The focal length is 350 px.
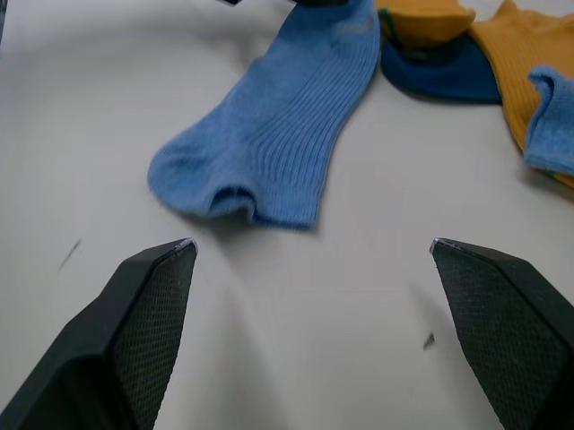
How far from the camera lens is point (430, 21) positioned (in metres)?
0.221

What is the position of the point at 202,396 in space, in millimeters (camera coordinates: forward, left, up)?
(112, 27, -59)

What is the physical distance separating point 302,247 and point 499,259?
3.23 inches

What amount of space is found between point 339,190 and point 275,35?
0.166 metres

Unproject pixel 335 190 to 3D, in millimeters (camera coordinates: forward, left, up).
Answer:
(169, -24, 11)

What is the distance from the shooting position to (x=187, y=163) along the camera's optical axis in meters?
0.177

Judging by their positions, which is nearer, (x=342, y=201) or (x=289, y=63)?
(x=342, y=201)

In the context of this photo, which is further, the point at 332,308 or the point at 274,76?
the point at 274,76

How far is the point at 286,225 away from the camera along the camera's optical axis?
155mm

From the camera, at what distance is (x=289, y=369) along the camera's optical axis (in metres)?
0.119

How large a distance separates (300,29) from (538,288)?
0.249 metres

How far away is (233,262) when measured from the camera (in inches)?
5.70

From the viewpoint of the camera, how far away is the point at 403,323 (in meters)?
0.128

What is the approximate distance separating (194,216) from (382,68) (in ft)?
0.546

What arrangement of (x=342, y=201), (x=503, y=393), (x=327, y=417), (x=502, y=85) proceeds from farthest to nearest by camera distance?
1. (x=502, y=85)
2. (x=342, y=201)
3. (x=327, y=417)
4. (x=503, y=393)

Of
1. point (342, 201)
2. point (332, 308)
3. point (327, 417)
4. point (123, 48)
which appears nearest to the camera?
point (327, 417)

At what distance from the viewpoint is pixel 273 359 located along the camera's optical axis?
121 millimetres

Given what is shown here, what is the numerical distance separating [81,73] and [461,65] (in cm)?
26.0

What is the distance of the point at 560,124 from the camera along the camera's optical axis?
6.85 inches

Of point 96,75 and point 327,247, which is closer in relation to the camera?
point 327,247

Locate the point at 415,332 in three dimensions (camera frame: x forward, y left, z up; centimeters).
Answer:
(12.6, -4.6, -4.3)

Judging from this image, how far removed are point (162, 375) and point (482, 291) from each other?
73mm

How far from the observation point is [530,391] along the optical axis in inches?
2.51
